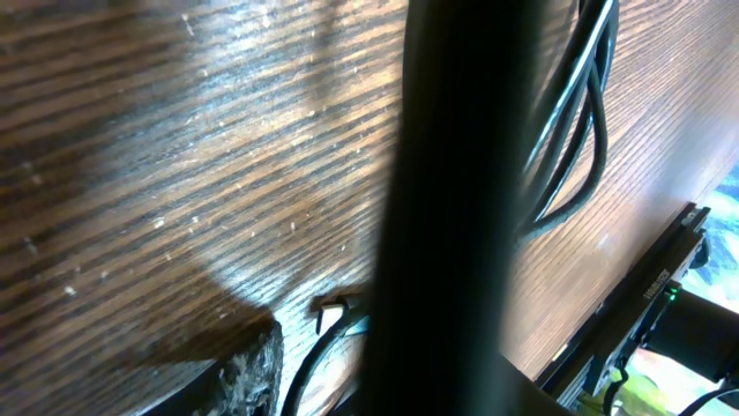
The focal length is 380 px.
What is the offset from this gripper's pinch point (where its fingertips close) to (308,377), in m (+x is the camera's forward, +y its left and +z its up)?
(0.014, 0.017, -0.015)

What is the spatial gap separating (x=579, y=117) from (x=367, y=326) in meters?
0.12

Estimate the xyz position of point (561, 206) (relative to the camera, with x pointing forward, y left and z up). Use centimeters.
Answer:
(17.8, -9.1, 0.1)

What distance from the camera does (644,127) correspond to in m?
0.22

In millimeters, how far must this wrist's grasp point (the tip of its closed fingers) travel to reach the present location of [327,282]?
19

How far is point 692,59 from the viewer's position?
8.66 inches

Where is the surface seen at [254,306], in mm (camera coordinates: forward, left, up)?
(89, 28, -23)

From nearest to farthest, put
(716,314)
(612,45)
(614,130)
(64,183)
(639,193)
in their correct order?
1. (64,183)
2. (612,45)
3. (614,130)
4. (639,193)
5. (716,314)

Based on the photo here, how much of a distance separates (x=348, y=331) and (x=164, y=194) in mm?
70

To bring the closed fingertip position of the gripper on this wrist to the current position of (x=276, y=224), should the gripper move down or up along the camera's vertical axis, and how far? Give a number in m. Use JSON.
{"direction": "up", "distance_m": 0.030}

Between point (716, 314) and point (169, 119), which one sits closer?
point (169, 119)

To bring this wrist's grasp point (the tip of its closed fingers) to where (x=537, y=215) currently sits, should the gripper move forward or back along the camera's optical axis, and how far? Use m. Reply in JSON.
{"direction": "forward", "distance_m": 0.063}

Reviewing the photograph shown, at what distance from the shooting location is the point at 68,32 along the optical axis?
0.163ft

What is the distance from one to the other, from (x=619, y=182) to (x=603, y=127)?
94 mm

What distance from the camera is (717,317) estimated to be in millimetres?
313

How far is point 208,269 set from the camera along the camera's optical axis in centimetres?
7.7

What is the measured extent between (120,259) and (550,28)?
0.443 ft

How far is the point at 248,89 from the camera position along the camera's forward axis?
0.222ft

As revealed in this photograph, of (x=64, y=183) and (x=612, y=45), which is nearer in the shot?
(x=64, y=183)

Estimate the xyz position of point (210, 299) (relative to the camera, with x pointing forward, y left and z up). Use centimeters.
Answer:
(8.0, 3.4, -1.9)

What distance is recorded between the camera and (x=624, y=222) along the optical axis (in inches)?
10.73

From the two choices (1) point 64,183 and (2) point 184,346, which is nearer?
(1) point 64,183

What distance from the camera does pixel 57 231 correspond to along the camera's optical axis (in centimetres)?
5.8

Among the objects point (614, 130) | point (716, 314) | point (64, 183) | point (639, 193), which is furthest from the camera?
point (716, 314)

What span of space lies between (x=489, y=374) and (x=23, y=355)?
79 mm

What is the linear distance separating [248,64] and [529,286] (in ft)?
0.61

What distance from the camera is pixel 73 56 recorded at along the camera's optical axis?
0.05 meters
